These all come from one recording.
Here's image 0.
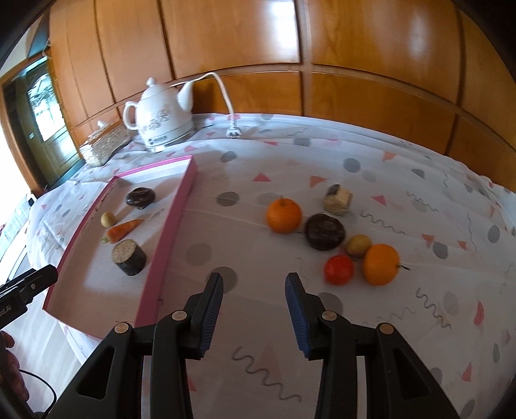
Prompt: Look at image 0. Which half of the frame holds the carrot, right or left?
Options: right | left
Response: left

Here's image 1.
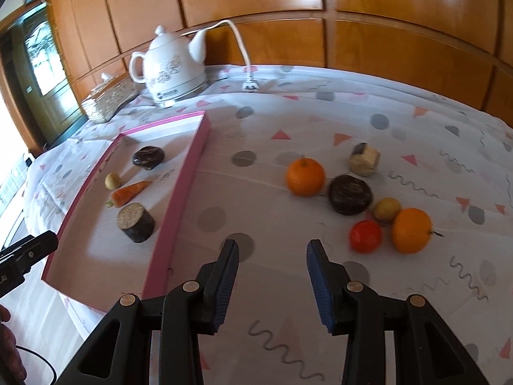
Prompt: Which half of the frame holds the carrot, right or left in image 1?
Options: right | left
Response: left

